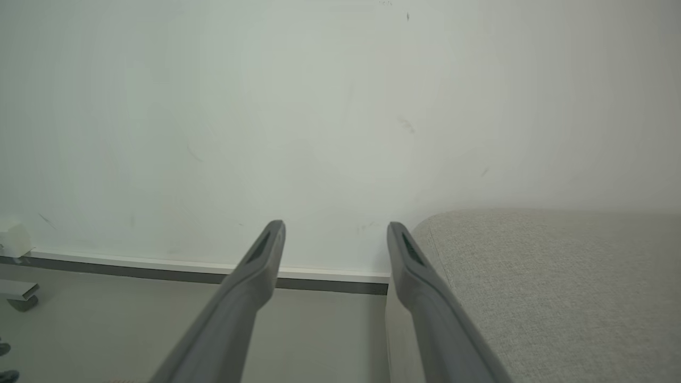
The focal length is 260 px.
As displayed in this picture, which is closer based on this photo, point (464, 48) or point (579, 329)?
point (579, 329)

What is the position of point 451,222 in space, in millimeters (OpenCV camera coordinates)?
(163, 15, 373)

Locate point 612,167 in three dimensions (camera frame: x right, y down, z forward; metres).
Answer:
(0.527, -0.084, 0.470)

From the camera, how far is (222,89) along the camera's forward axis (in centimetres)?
45.7

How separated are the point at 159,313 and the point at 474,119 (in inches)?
32.07

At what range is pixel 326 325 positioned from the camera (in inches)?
23.84

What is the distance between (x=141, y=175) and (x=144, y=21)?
0.30 m

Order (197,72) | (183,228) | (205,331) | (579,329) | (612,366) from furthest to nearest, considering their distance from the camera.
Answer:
(183,228) > (197,72) > (579,329) > (612,366) > (205,331)

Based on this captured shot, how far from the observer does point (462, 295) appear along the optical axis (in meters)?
0.27

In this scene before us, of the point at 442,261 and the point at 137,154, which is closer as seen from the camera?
the point at 442,261

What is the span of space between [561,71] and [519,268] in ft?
1.18

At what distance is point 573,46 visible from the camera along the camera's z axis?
380mm

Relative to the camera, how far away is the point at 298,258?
0.65 metres

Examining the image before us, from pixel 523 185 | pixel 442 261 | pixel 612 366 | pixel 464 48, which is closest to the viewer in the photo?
pixel 612 366

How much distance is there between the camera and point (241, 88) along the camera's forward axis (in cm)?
45.5

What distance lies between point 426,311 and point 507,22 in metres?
0.49

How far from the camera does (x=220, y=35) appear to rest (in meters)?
0.42

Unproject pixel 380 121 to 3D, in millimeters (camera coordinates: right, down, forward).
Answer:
(75, -162, 466)

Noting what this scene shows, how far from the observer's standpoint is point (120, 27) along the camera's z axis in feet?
1.37

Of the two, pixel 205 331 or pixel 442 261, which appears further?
pixel 442 261

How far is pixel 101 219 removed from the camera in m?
0.63

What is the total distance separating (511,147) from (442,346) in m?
0.53

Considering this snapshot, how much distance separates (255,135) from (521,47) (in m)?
0.47
